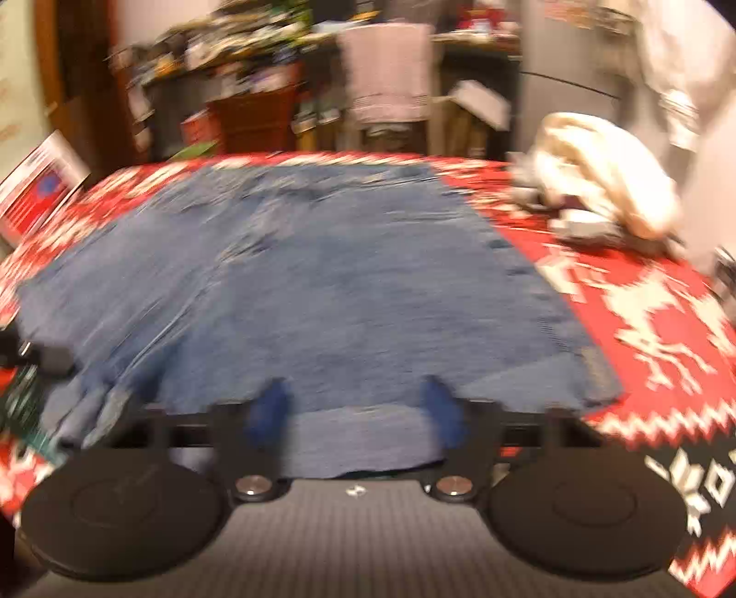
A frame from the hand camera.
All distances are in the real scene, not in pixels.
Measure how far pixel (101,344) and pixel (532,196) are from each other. 412 mm.
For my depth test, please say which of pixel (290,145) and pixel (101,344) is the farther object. Pixel (290,145).
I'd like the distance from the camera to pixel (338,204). 313 mm.
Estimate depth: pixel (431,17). 1249 mm.
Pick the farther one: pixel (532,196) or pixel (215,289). Pixel (532,196).
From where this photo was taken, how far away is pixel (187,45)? 1458 mm.
